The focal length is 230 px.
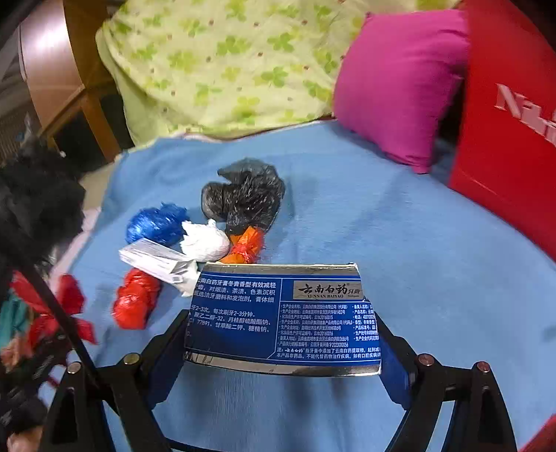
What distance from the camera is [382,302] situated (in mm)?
180

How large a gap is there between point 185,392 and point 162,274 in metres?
0.124

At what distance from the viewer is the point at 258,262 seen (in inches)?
9.60

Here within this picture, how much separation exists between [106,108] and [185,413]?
1.088 meters

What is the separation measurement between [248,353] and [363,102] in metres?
0.456

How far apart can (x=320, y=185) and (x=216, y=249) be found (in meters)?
0.181

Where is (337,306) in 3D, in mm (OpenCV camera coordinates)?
(27, 35, 94)

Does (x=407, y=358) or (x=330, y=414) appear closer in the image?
(x=407, y=358)

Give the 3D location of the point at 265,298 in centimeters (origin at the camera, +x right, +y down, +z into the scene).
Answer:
(-0.6, 3.3, 10.0)

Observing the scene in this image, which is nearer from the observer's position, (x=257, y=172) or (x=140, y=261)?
(x=140, y=261)

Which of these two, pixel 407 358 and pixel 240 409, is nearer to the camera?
pixel 407 358

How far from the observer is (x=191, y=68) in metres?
0.678

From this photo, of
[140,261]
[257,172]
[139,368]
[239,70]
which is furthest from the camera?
[239,70]

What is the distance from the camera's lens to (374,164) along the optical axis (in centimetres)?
35.6

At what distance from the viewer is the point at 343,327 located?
0.287 ft

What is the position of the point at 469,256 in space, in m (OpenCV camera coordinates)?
(0.218, 0.028, 0.188)

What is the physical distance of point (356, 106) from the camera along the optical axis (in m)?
0.410

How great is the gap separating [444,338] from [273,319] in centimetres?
16.2

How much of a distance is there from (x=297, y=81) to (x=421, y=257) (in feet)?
2.396

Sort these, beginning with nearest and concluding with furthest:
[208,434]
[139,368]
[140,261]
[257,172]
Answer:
[139,368], [208,434], [140,261], [257,172]

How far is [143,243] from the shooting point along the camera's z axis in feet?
0.857

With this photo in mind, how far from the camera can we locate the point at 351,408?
0.120 m

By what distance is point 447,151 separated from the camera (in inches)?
14.16
